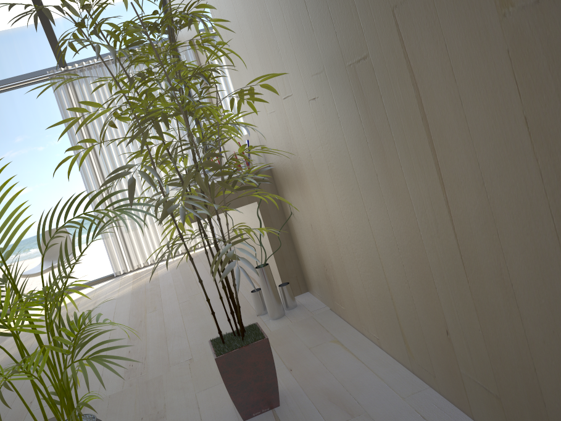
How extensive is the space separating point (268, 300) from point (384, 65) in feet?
5.79

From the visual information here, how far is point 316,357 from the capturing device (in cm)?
236

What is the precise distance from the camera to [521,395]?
1343mm

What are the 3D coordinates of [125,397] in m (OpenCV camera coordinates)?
(-0.70, 0.85, 2.54)

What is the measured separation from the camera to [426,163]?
140cm

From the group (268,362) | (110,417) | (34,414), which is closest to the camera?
(268,362)

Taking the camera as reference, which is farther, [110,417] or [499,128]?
[110,417]

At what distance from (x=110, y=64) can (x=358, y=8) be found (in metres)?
4.26

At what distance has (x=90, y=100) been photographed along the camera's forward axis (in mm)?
5218

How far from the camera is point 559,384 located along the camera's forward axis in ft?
3.87

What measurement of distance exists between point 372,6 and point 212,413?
159 centimetres

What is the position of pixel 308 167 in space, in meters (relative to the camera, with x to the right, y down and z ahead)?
(0.12, -0.19, 2.40)

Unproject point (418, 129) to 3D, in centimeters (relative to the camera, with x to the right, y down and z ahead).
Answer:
(35, -20, 137)

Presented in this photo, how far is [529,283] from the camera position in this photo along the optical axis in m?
1.15

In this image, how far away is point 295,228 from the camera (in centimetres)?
303

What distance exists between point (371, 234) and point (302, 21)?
2.59 feet

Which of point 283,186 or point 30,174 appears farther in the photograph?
point 30,174

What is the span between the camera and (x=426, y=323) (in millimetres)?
1742

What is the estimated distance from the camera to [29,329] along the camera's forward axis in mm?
1744

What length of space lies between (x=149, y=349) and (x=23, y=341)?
5.16ft

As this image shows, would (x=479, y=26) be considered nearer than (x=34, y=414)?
Yes

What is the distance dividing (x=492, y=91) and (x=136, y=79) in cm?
139

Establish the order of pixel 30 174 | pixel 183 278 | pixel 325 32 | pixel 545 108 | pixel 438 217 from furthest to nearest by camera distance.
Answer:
pixel 30 174 > pixel 183 278 > pixel 325 32 > pixel 438 217 > pixel 545 108
